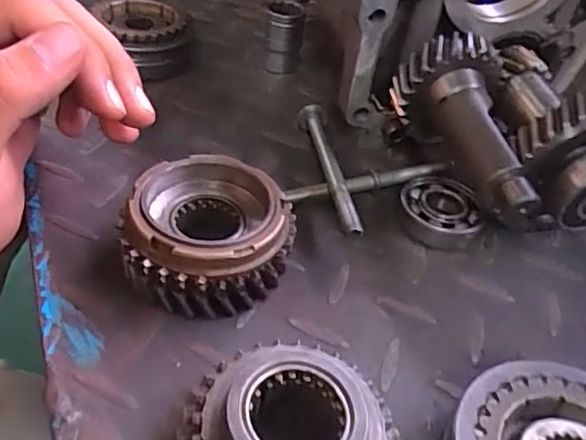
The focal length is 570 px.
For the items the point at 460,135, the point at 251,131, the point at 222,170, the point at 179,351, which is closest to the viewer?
the point at 179,351

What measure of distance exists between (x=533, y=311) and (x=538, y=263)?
0.096ft

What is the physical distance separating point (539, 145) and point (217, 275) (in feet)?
0.434

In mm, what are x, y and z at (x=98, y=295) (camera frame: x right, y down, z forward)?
(-74, 28, 214)

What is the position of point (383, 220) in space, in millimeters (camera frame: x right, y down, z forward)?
(42, 0, 266)

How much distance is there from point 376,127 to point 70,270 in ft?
0.542

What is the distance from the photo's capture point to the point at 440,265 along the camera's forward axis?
248 mm

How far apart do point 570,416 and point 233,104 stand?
9.02 inches

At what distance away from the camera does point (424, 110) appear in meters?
0.260

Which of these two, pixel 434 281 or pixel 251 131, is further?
pixel 251 131

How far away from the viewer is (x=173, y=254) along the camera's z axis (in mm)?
197

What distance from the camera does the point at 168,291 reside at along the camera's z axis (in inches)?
8.05

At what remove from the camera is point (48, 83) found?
0.594 feet

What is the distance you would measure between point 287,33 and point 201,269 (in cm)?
19.7

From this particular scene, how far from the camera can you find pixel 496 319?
0.231 metres

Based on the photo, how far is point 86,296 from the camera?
213 millimetres

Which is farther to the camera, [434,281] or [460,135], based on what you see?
[460,135]

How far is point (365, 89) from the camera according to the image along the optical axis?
10.84 inches

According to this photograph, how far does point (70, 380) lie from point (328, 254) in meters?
0.112

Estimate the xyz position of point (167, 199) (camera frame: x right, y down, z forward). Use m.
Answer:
(-0.050, -0.008, 0.226)

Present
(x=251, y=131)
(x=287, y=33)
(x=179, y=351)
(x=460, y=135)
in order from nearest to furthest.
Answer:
1. (x=179, y=351)
2. (x=460, y=135)
3. (x=251, y=131)
4. (x=287, y=33)

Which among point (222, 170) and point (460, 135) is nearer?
point (222, 170)

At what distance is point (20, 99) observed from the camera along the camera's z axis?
0.583 ft
